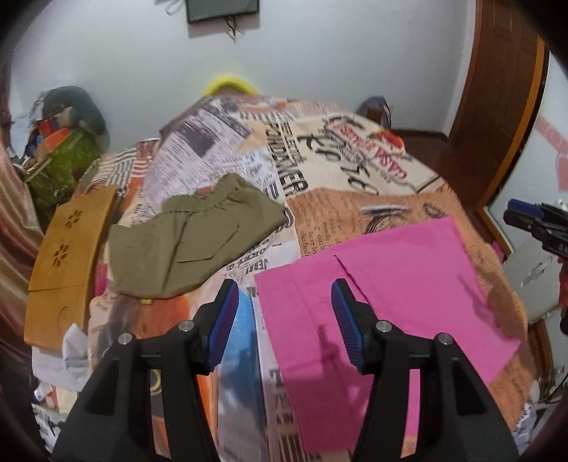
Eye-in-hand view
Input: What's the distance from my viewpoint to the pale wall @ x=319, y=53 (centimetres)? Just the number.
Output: 104.8
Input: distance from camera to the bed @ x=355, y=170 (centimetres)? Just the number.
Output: 41.3
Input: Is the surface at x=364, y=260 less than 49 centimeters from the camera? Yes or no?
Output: Yes.
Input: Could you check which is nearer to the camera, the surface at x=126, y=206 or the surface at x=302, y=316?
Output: surface at x=302, y=316
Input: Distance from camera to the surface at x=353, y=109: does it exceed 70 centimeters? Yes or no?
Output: Yes.
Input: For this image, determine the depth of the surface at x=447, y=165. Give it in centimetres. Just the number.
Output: 144.3
